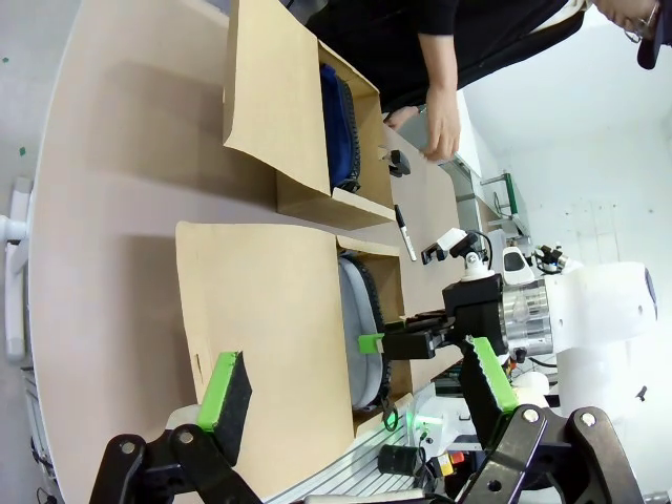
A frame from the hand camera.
Question: depth of the surface at (540, 153)
Answer: Approximately 292.7 cm.

Question: Report the depth value at the navy pouch seen at (338, 126).
Answer: Approximately 50.6 cm.

Question: Where along the depth axis is the surface at (338, 92), counting from the camera?
Answer: Approximately 52.0 cm.

Question: How much distance lies between the navy pouch seen at (338, 126) and the surface at (338, 92), point to point?
Answer: Approximately 6.0 cm.

Question: Looking at this photo, what's the depth of the surface at (606, 302)?
Answer: Approximately 31.3 cm.

Question: What's the distance to the surface at (103, 282) from the camera position?
Answer: Approximately 29.1 cm.

Question: How much distance separates the camera from the surface at (605, 186)?
Answer: Approximately 260.9 cm.

